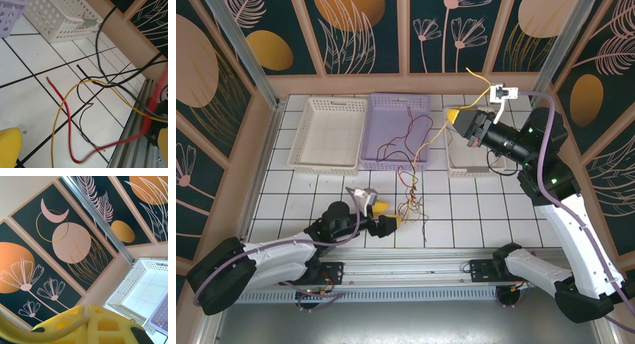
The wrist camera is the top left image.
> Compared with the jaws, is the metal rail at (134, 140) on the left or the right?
Pretty sure it's right.
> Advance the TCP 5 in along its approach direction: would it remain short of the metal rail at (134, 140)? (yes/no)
yes
